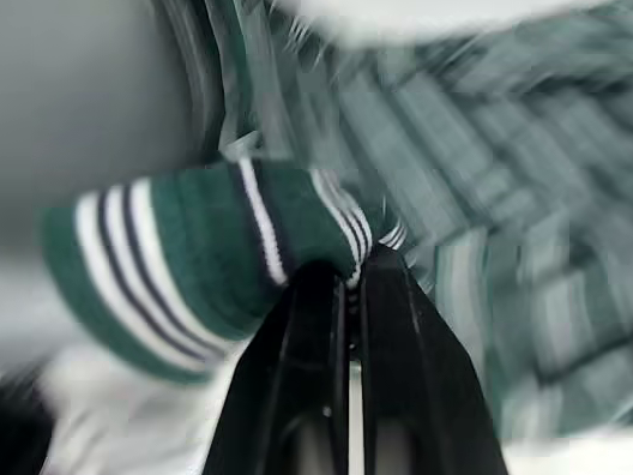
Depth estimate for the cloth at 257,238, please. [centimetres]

7.5

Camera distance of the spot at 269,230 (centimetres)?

7.5

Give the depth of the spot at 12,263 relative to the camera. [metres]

0.156

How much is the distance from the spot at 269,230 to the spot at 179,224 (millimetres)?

18

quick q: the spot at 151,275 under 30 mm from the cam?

no

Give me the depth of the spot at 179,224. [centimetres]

7.5

